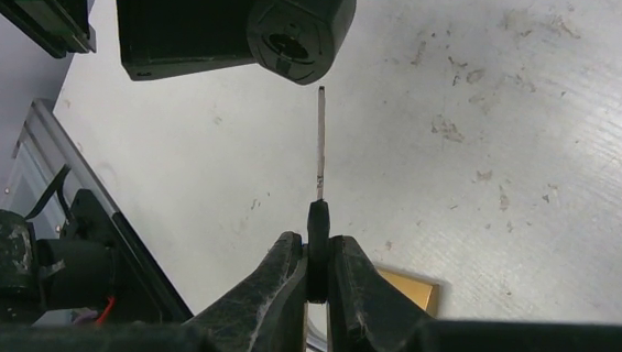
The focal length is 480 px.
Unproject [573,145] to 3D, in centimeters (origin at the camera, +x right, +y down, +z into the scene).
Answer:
(12.5, -1.4, 22.3)

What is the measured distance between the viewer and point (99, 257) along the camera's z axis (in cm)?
43.2

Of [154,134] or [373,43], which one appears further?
[154,134]

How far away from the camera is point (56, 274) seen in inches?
15.73

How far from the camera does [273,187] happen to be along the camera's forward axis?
0.346 metres

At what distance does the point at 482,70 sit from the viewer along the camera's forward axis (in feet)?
0.840

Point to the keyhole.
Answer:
[294, 37]

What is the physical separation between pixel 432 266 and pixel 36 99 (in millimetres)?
573

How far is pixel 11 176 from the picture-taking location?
653mm

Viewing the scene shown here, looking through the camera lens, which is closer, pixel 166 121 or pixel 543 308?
pixel 543 308

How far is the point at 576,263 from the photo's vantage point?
0.216 m

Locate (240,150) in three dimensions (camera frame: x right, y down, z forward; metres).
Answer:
(-0.054, -0.020, 0.373)

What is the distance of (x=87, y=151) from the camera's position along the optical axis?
533mm

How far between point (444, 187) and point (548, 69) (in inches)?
3.13

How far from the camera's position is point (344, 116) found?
0.312 m

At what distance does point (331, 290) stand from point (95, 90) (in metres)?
0.504

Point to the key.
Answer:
(322, 143)

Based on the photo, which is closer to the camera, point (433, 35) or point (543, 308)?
point (543, 308)

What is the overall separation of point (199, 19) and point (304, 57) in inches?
1.86
